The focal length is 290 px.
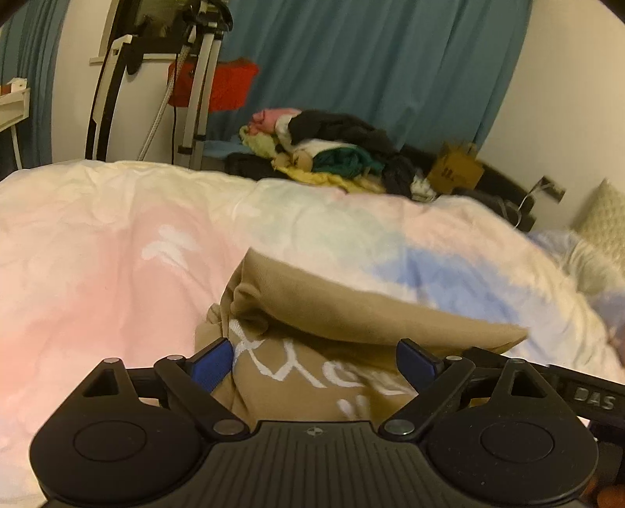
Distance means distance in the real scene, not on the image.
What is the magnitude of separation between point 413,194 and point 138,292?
119.0cm

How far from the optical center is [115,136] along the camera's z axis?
111.9 cm

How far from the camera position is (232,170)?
1.015 m

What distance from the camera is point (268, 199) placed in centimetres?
44.7

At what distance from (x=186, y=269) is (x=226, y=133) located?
3.900ft

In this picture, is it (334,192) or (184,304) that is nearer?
(184,304)

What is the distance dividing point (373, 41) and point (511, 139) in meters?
1.037

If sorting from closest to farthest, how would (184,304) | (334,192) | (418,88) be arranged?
(184,304)
(334,192)
(418,88)

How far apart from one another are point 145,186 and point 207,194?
9.5 cm

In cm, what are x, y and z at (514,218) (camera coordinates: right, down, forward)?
(94.0, -25.2, 111.6)

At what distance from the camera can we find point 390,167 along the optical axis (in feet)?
3.775

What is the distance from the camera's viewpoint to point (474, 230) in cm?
59.8

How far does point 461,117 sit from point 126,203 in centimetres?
187.1

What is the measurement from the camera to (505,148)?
1.430m

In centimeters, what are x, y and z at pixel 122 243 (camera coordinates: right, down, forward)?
(-20.6, -3.0, 26.2)

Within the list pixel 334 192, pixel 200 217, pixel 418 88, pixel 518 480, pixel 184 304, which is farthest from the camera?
pixel 418 88

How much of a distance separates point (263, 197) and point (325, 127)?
71.7 cm

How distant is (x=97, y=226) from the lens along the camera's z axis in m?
0.263

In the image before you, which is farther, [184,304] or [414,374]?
[184,304]

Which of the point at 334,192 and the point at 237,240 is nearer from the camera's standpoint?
the point at 237,240

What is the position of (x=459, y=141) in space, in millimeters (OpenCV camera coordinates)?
(944, -847, 1584)

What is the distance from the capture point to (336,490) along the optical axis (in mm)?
42

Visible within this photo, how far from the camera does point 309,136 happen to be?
101.4 cm
